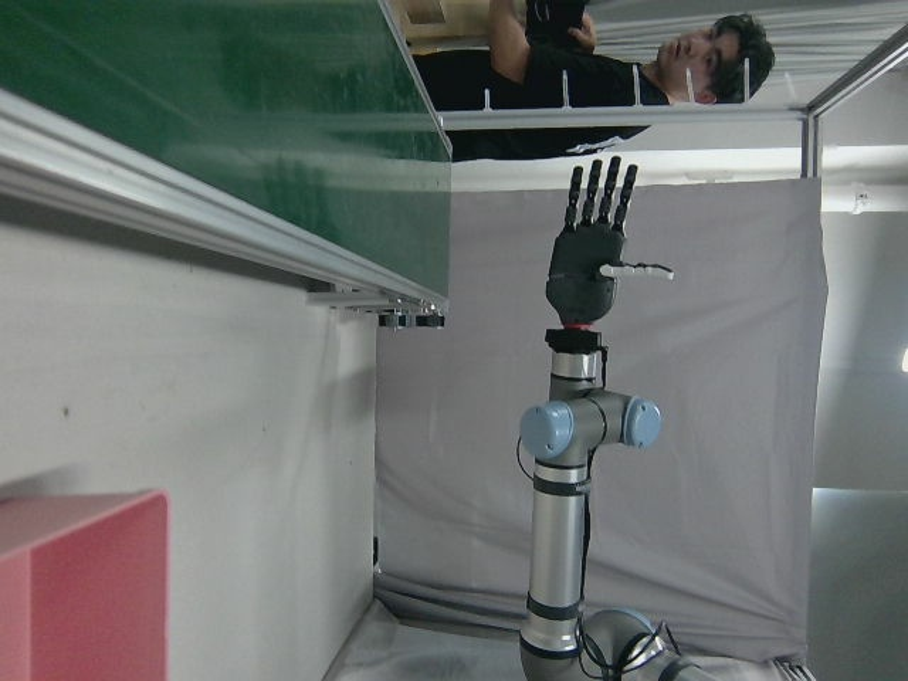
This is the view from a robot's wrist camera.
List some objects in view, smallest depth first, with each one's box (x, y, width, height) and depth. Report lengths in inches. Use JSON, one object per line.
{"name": "pink plastic bin", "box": [0, 491, 169, 190], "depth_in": 18.1}
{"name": "gray curtain", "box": [376, 180, 450, 481], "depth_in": 54.6}

